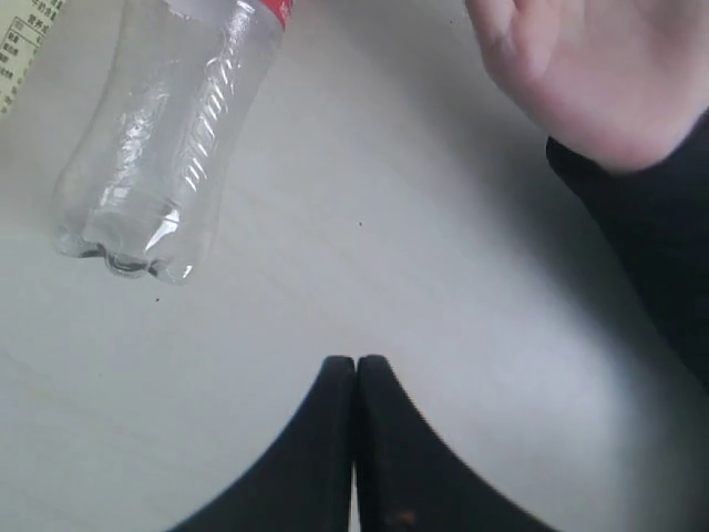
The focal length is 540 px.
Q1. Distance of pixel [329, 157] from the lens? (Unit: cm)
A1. 28.2 centimeters

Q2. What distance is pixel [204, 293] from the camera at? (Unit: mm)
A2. 268 millimeters

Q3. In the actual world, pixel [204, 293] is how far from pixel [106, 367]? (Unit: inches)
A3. 2.2 inches

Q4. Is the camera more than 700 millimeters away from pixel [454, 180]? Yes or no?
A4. no

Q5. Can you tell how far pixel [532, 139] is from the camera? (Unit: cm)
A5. 31.9 centimeters

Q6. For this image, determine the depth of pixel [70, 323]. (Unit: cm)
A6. 25.1 centimeters

